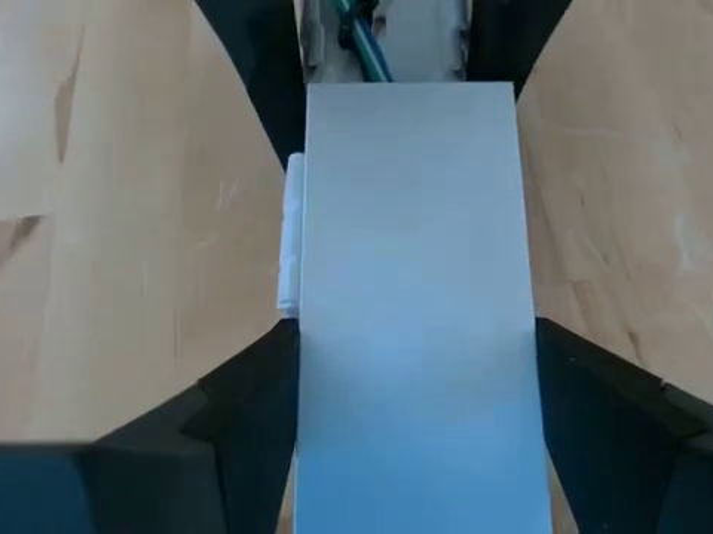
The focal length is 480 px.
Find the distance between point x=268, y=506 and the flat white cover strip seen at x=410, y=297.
Around 2 inches

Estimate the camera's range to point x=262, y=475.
Around 3 inches

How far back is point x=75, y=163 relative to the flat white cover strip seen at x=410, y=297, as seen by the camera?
Around 3 inches

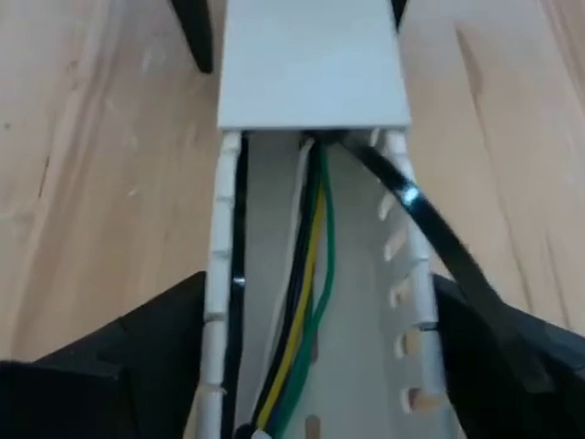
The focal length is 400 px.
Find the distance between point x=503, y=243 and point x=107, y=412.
Around 5 inches

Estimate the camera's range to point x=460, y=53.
Around 7 inches

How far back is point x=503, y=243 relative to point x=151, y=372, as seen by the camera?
Around 3 inches

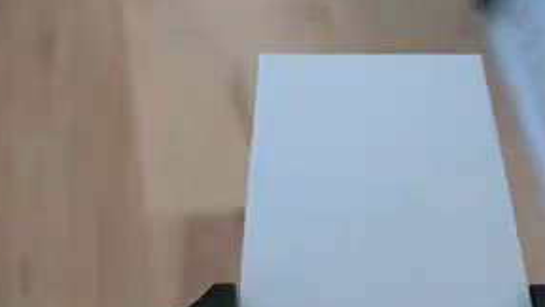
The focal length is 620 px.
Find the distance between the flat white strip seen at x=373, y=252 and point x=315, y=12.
Around 8 inches

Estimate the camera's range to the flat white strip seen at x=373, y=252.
Around 4 inches

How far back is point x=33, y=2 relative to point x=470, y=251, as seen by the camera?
Around 7 inches

